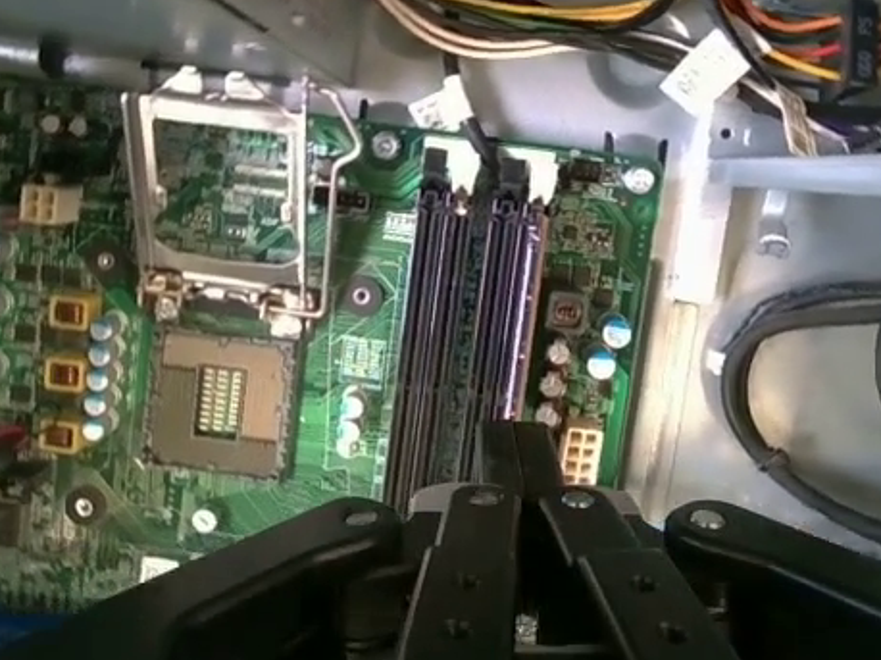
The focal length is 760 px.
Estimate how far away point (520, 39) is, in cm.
21.3
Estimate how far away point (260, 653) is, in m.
0.093
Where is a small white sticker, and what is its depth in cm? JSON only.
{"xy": [714, 66], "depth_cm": 18.7}
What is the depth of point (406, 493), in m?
0.218
